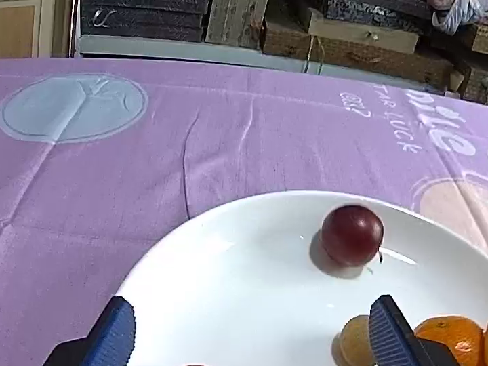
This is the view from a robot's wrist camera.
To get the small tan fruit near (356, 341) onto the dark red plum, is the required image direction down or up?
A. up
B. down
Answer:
A
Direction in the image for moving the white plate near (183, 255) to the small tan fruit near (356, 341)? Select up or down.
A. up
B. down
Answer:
B
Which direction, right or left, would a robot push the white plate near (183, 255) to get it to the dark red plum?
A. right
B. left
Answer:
A
